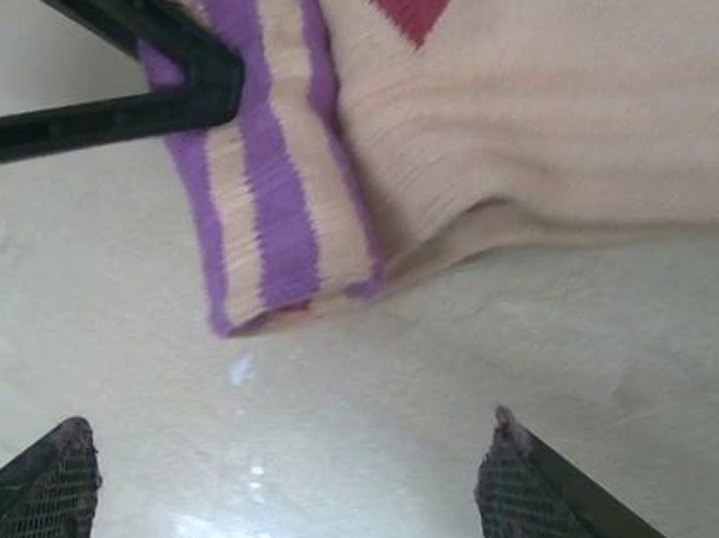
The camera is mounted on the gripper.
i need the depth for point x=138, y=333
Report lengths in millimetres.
~186 millimetres
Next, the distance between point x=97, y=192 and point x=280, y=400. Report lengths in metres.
~0.088 metres
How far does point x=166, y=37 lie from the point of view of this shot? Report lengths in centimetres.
~14.4 centimetres
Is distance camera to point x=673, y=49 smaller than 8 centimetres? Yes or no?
no
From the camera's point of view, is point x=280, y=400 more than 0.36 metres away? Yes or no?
no
